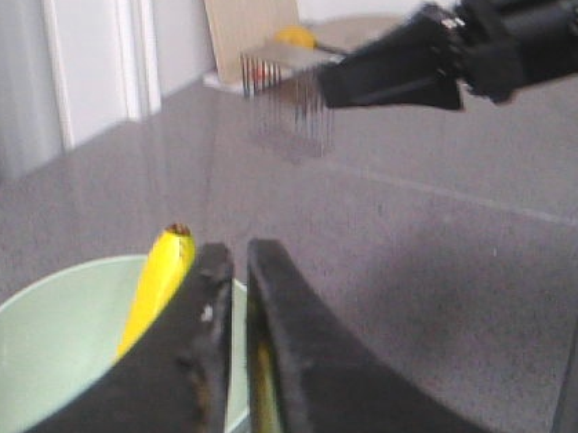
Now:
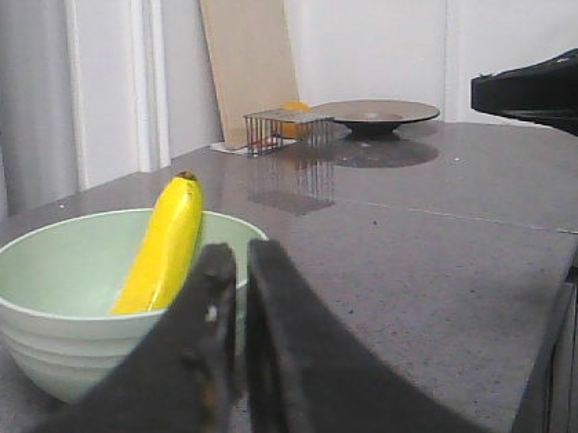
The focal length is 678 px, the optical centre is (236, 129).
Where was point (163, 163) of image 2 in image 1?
[154, 106]
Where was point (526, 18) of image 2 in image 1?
out of view
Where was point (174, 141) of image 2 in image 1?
[164, 79]
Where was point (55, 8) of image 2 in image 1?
out of view
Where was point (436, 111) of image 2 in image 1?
hidden
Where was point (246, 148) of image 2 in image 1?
[241, 84]
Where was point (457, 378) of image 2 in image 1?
out of view
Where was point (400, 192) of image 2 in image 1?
[407, 156]
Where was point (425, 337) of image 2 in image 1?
[435, 393]
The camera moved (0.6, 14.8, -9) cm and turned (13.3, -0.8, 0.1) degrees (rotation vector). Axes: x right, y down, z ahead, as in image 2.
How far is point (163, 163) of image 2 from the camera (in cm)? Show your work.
Same point in image 1: (154, 106)
Lens distortion: small
Without the rotation = (154, 106) rotated by (-13.3, 0.8, -0.1) degrees = (162, 265)
Shift in y = 265 − 163 = 102 px
Pixels from centre = 265 − 129 = 136 px
Depth = (focal length × move down − pixels from centre × move ahead) / shift = (678 × 14.8 − 136 × (-9)) / 102 = (10034.4 − (-1224)) / 102 = 11258.4 / 102 = 110.4 cm
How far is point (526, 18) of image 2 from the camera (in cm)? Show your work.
Same point in image 1: out of view, so can't triangulate
Depth by eye ≈ 129.3 cm
